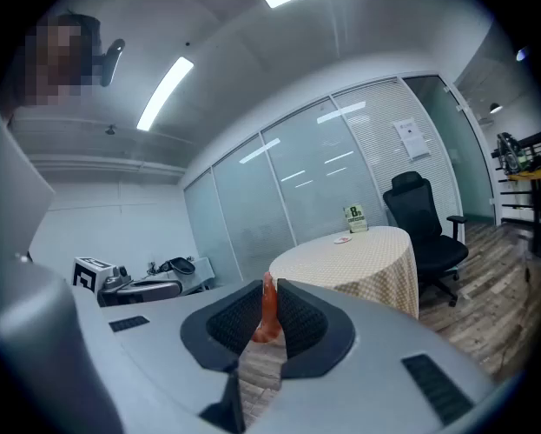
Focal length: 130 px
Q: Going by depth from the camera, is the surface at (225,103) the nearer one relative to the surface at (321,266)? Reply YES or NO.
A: NO
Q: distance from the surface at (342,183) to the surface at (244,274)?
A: 1.94 meters
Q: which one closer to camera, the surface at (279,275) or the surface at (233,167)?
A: The surface at (279,275)
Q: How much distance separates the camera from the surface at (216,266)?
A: 2.35 meters
